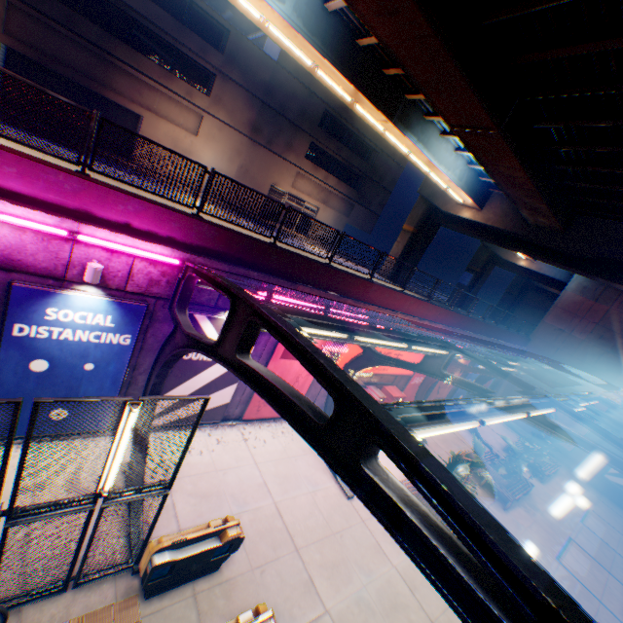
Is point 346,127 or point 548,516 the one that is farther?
point 346,127

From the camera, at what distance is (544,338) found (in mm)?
26750

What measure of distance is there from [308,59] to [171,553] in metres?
16.7

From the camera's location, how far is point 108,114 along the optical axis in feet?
75.3

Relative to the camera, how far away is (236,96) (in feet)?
81.7

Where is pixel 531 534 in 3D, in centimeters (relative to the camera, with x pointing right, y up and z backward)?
(1019, -1037, -1446)

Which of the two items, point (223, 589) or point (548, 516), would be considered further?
point (548, 516)

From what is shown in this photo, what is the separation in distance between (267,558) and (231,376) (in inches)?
210

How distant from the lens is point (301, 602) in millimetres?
7824

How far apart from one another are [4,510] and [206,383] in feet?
19.2

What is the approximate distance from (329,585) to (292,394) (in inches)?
309

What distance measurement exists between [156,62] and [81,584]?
29.0 meters

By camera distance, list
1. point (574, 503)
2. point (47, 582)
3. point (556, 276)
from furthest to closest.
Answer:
1. point (556, 276)
2. point (574, 503)
3. point (47, 582)

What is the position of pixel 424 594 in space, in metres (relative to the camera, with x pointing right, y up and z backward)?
(3.45, -8.61, -9.48)

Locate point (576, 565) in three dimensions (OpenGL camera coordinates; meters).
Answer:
(11.90, -11.37, -13.97)

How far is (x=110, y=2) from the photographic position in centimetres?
1919

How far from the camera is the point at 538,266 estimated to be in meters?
31.0

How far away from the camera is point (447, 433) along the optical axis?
2008 centimetres

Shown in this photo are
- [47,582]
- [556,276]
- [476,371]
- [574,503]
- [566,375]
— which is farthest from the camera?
[556,276]

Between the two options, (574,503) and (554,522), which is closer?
(554,522)

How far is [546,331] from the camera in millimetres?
26734

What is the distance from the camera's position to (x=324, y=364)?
3.56 metres

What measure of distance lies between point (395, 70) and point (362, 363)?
12124 millimetres
